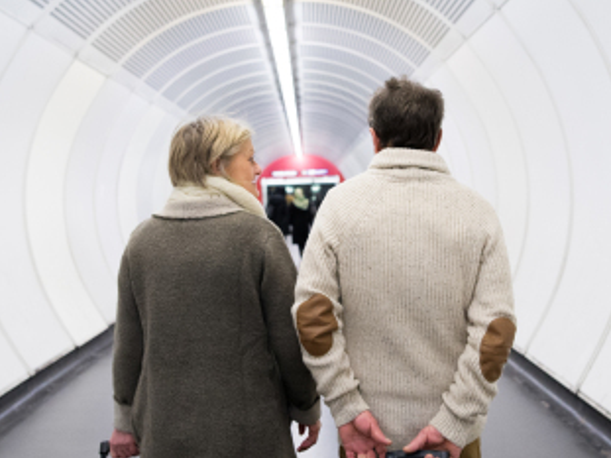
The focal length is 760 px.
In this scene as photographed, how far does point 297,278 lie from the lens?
248 cm

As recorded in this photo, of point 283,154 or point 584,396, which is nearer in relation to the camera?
point 584,396

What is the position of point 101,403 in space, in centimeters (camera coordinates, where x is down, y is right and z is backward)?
(164, -192, -724)

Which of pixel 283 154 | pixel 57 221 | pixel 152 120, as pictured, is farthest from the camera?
pixel 283 154

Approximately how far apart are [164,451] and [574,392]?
4864 millimetres

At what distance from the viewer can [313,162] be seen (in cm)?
3704

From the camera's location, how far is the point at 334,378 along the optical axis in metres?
2.39

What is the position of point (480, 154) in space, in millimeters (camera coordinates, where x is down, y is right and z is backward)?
(-1043, 2442, -10495)

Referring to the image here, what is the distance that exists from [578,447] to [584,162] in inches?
99.1

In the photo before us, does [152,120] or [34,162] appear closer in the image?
[34,162]

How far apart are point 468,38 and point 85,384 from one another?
5655 millimetres

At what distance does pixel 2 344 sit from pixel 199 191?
5.44 metres

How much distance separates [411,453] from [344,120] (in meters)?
19.3

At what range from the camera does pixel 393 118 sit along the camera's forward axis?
252 cm

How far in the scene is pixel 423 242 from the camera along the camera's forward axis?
7.89ft

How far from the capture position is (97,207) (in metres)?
11.8

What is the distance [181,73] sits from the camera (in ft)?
41.2

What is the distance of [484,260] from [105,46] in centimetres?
776

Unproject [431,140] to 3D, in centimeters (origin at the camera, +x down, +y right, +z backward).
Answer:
(-30, 43, -256)

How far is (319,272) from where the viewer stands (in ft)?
7.87

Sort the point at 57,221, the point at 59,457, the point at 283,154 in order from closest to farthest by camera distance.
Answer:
the point at 59,457, the point at 57,221, the point at 283,154

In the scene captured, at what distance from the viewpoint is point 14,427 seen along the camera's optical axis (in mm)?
6568

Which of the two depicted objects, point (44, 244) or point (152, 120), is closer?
point (44, 244)
